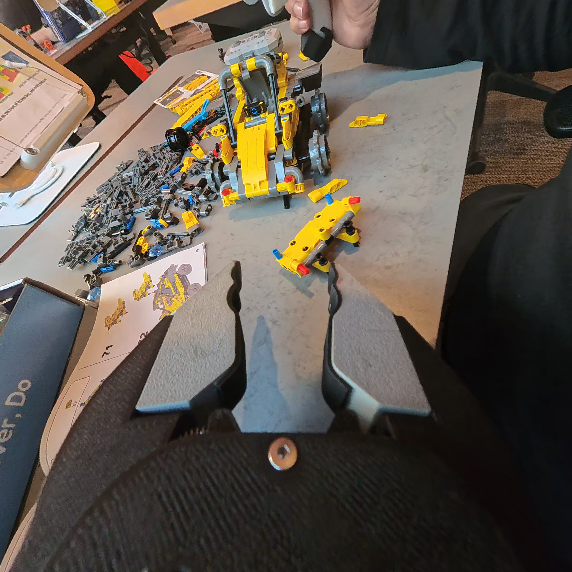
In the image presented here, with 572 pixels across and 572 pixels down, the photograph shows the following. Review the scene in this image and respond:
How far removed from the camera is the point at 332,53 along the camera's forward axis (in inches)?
15.08

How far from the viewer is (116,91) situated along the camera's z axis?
2.731 meters

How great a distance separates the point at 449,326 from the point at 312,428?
13.3 cm

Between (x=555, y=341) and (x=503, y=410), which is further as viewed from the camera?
(x=503, y=410)

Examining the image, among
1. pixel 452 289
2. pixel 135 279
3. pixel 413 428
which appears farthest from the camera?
pixel 135 279

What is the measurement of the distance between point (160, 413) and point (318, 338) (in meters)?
0.121

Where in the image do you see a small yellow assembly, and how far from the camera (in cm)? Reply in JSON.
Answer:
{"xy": [318, 238], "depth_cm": 18.5}

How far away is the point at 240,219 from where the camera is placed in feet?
0.839

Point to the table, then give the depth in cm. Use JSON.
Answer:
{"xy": [402, 185], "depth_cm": 21.3}

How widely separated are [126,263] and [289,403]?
245 mm

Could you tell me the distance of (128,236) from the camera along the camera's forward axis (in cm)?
29.8

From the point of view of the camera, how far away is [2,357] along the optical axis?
18.3cm

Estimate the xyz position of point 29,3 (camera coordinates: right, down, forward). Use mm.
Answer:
(-1528, -1681, 1428)

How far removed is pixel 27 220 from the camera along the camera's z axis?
1.371 feet

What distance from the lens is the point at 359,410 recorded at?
6.6 cm

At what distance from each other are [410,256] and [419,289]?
0.028m

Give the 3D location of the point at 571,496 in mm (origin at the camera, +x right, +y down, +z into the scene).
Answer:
(141, 104, 118)

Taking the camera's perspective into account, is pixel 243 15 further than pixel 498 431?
Yes

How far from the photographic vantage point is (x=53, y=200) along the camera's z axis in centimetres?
43.4
